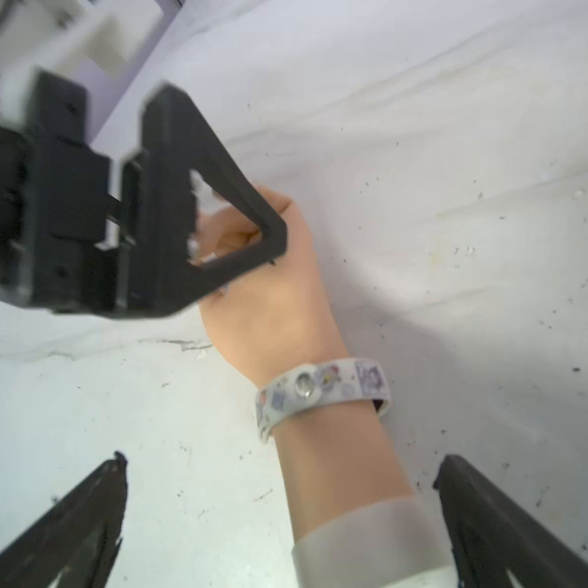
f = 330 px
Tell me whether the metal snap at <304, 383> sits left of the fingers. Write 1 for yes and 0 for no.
0

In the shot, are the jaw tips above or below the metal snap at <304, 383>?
below

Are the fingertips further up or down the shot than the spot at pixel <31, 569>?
up

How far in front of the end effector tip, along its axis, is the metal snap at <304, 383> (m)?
0.045

